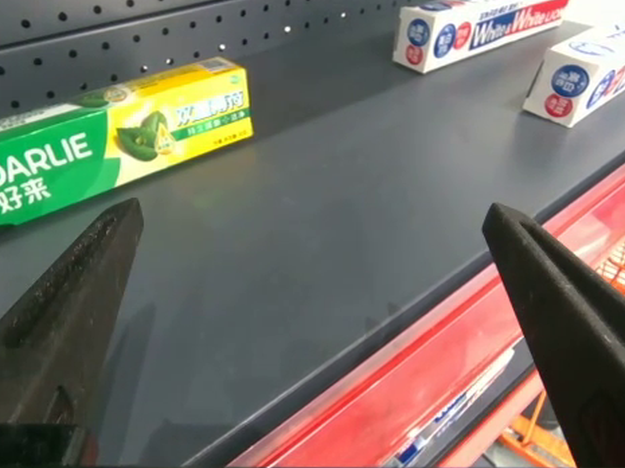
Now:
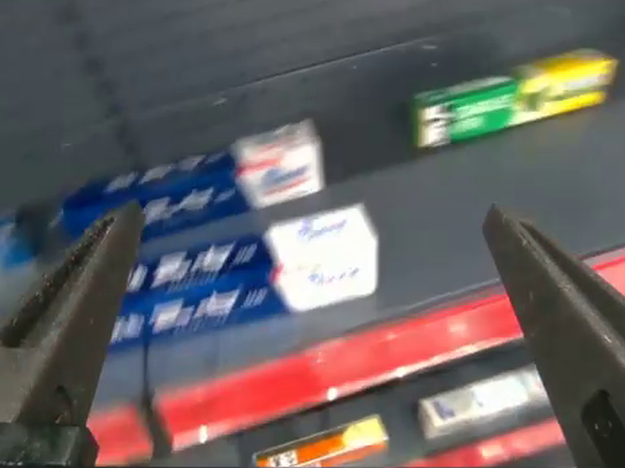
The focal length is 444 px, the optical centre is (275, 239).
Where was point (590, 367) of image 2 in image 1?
on the gripper
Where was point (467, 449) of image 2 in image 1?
out of view
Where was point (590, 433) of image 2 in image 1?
on the gripper
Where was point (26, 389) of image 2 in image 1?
on the gripper
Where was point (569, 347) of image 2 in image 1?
on the gripper
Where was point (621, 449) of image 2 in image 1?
on the gripper
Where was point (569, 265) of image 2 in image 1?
on the gripper
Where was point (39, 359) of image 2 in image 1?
on the gripper
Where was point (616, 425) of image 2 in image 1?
on the gripper
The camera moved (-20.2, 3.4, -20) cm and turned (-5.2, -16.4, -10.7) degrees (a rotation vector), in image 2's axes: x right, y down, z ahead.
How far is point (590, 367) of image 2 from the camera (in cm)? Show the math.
Same point in image 1: it moves with the camera, so can't triangulate
Estimated depth ≈ 8.1 cm
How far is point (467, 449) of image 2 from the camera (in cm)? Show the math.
Same point in image 1: out of view, so can't triangulate
Estimated depth ≈ 61.9 cm
